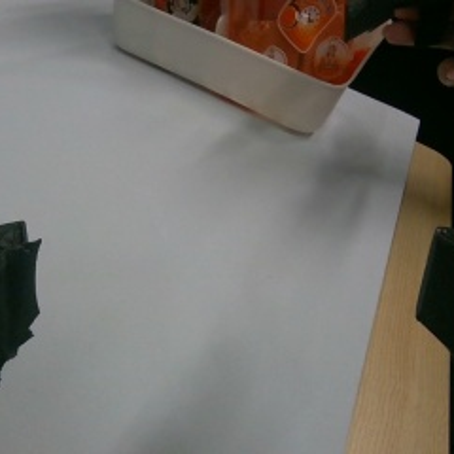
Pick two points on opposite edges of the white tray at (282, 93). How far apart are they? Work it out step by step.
Actual size ≈ 20.5 cm
Opposite edges: (113, 24), (329, 111)
Size in pixels = √((329 − 113)² + (111 − 24)²) = 233 px
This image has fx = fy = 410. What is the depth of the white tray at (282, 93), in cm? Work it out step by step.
Depth = focal length × actual size ÷ size in pixels = 410 × 20.5 ÷ 233 = 36.1 cm
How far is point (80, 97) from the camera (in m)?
0.308
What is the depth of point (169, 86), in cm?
36.4
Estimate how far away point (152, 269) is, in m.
0.205
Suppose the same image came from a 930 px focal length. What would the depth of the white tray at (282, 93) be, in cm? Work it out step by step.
Depth = focal length × actual size ÷ size in pixels = 930 × 20.5 ÷ 233 = 81.8 cm
